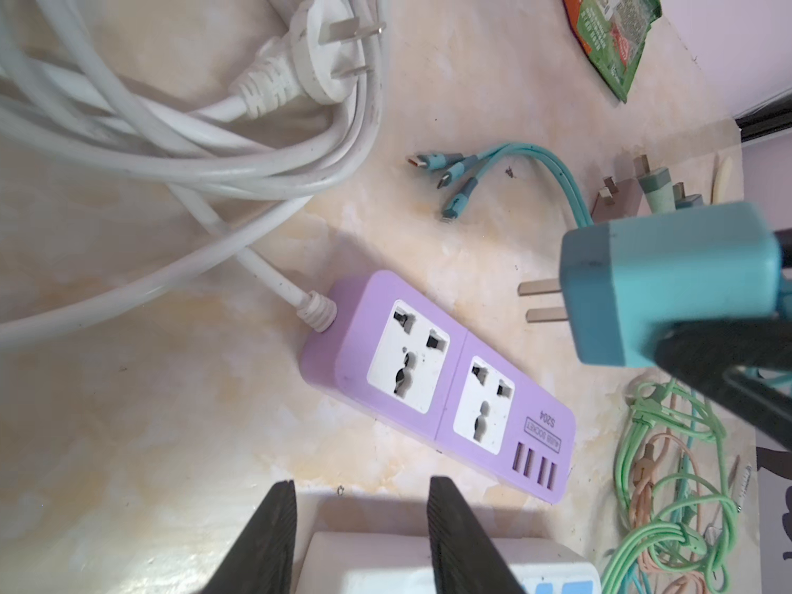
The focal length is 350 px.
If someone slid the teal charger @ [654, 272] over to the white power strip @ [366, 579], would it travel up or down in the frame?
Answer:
Down.
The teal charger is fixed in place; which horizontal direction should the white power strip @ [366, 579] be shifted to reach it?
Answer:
Right.
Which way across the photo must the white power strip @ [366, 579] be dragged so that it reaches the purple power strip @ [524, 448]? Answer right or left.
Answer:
Right.
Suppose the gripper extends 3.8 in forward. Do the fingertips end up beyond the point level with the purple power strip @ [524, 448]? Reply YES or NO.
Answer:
YES.
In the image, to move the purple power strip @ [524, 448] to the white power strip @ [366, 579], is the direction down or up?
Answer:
Down.
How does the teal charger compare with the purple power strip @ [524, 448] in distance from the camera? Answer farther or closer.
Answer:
Closer.
